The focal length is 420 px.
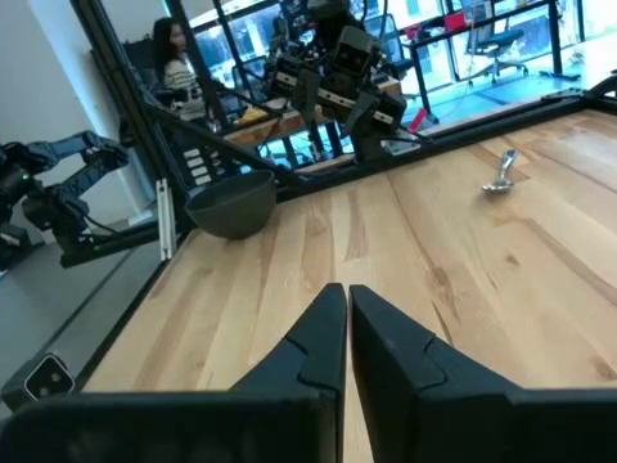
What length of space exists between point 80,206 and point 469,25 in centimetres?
495.5

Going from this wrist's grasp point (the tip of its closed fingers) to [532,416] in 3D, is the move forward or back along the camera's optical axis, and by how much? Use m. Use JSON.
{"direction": "back", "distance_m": 0.074}

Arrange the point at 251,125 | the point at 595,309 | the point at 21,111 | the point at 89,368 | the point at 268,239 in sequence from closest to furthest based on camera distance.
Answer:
the point at 595,309, the point at 89,368, the point at 268,239, the point at 251,125, the point at 21,111

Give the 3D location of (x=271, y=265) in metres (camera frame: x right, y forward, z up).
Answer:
(-0.048, 0.558, -0.045)

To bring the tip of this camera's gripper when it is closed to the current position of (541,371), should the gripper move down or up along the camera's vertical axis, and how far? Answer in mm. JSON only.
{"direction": "down", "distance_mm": 75}

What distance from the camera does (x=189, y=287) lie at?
0.580 m

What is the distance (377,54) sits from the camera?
0.558m

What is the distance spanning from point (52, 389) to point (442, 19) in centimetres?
519.0

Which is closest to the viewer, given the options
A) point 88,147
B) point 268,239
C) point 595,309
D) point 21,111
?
point 595,309

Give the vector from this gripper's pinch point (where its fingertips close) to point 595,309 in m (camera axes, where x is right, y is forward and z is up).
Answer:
(0.203, 0.199, -0.040)

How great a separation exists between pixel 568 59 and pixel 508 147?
202.30 inches

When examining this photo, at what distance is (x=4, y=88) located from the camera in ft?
13.375

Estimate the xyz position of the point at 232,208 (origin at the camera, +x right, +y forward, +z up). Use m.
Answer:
(-0.113, 0.625, 0.033)

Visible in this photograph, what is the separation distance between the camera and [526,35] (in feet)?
15.229

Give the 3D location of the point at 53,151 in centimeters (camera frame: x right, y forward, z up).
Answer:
(-45.5, 75.2, 14.3)

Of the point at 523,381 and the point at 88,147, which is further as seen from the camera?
the point at 88,147

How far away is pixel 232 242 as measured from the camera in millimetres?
682

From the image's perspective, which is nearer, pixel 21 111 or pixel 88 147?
pixel 88 147

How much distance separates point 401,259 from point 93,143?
0.673 metres

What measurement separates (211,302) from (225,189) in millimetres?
266

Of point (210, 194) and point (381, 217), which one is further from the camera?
point (210, 194)

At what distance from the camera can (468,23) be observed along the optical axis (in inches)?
181.21

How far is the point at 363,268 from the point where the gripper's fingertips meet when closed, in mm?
369

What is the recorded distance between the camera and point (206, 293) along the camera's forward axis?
547 mm

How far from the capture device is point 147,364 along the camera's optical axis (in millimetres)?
441

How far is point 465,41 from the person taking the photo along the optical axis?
4.690m

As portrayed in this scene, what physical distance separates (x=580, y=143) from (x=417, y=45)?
4584mm
